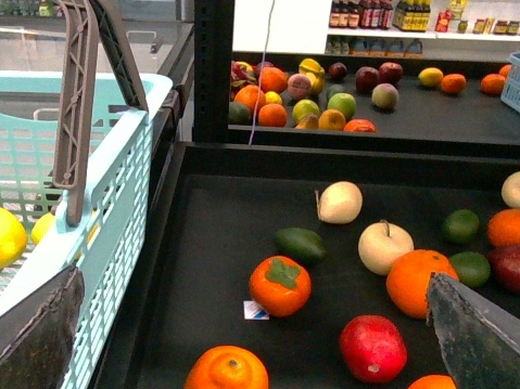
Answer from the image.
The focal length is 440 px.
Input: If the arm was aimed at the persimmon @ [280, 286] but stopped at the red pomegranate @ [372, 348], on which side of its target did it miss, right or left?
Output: right
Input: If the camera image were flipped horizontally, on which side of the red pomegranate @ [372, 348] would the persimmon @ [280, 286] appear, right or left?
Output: right
